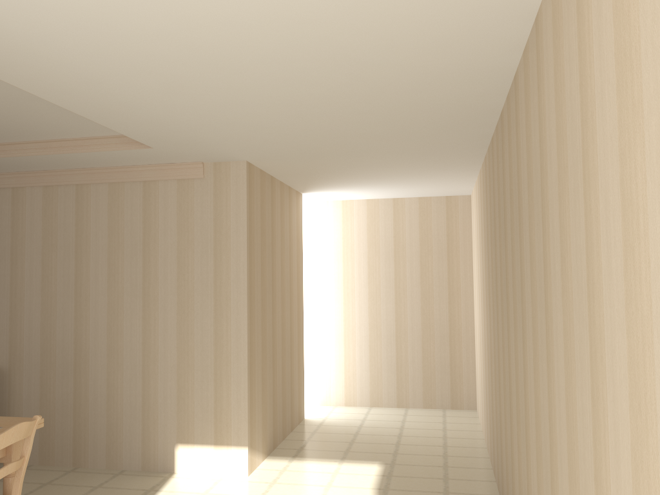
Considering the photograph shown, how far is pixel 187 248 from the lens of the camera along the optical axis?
4.66 metres

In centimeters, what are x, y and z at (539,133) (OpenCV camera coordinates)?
(77, -42, 210)

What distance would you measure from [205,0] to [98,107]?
1454mm

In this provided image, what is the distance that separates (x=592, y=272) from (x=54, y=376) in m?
4.65

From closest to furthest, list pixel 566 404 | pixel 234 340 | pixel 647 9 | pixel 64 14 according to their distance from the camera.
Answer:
pixel 647 9
pixel 566 404
pixel 64 14
pixel 234 340

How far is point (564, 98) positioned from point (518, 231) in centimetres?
114

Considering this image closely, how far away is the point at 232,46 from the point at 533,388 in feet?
6.19

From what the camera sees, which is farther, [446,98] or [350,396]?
[350,396]

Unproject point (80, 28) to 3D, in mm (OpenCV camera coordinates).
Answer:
(-947, -830, 2167)

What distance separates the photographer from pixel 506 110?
3.10m

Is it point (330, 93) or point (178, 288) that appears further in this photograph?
point (178, 288)

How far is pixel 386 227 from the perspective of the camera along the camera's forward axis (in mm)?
6892

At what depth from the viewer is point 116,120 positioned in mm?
3416

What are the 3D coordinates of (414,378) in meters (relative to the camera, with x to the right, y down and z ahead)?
(1.00, 1.54, 6.73)

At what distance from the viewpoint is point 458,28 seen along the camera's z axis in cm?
221

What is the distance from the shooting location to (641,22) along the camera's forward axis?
3.40 ft

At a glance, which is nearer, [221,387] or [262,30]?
[262,30]

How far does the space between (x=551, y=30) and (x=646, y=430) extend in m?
1.31

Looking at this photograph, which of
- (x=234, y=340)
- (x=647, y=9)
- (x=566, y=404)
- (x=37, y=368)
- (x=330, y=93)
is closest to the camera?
(x=647, y=9)

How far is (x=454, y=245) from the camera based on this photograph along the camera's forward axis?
22.1 feet

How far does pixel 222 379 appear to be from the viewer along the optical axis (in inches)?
179

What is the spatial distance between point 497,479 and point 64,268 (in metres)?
3.86

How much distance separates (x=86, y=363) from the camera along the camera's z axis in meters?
4.78
